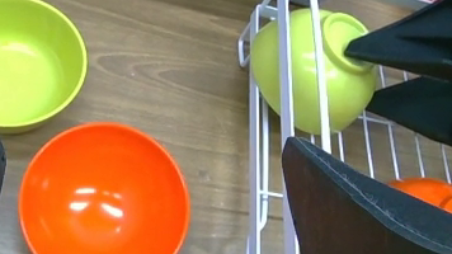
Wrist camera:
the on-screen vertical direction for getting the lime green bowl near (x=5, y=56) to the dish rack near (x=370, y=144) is down
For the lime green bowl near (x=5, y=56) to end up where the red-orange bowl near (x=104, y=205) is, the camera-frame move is 8.5 cm right, 10.9 cm down and 4.5 cm back.
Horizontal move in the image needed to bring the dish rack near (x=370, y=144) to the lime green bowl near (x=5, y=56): left.
